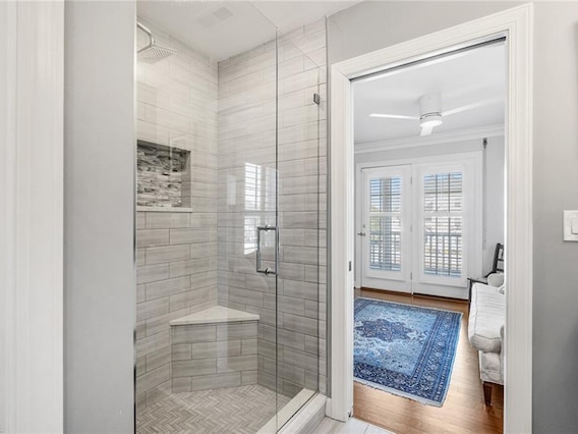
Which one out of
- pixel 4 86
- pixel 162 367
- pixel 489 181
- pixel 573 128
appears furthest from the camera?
pixel 489 181

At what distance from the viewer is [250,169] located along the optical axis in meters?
2.12

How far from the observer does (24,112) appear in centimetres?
63

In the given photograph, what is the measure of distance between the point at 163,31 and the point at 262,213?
1280mm

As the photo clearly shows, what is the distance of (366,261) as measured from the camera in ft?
17.6

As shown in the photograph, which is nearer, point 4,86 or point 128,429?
point 4,86

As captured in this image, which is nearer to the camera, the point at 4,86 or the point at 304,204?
the point at 4,86

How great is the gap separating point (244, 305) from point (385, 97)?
262cm

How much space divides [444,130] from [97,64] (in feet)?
15.8

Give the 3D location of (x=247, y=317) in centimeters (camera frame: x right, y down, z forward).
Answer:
(-29, 72, 210)

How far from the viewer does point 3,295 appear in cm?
62

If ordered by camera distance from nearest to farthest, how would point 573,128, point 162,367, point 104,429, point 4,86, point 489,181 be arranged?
point 4,86
point 104,429
point 573,128
point 162,367
point 489,181

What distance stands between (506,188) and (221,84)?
192cm

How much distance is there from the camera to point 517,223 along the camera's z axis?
1.30 metres

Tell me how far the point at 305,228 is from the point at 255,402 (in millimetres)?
1163

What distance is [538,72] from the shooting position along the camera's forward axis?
1.27m

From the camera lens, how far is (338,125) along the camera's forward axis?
1.80 m

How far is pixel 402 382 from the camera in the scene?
2253mm

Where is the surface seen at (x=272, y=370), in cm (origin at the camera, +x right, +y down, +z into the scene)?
(-11, 104, 200)

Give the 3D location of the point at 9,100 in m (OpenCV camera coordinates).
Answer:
(-0.58, -0.24, 0.62)

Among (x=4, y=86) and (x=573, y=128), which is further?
(x=573, y=128)

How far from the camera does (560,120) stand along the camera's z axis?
1233mm

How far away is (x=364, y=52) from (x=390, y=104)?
189cm
